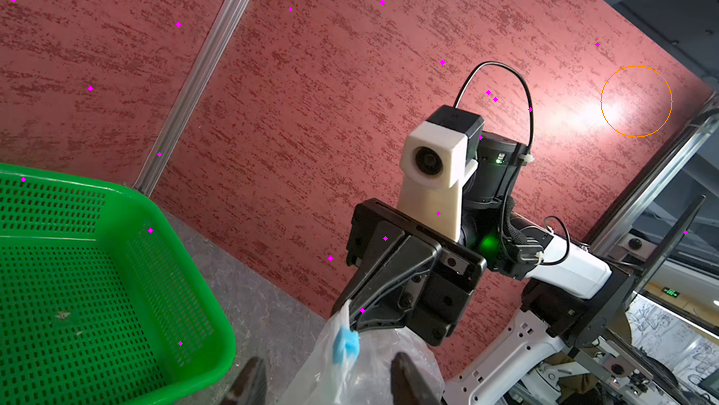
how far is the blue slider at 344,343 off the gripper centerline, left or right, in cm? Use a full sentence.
The side-to-side move that centers the gripper on the blue slider at 344,343 is 0.7 cm right.
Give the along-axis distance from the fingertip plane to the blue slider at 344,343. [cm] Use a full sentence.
Ignoring sideways offset, the blue slider at 344,343 is ahead of the fingertips along the gripper's axis by 3.0 cm.
